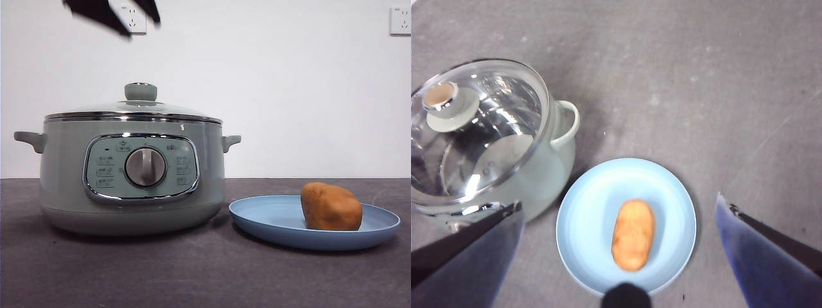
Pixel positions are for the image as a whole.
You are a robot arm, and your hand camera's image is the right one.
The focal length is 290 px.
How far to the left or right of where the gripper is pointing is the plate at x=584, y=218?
2.2 inches to the left
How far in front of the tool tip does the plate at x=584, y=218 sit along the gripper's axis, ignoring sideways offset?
around 10.2 inches
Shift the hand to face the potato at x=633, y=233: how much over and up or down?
0.6 inches to the right, then 6.2 inches down
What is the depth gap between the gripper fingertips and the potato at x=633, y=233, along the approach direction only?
around 7.5 inches
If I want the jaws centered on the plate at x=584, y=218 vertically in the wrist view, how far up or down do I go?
7.1 inches down
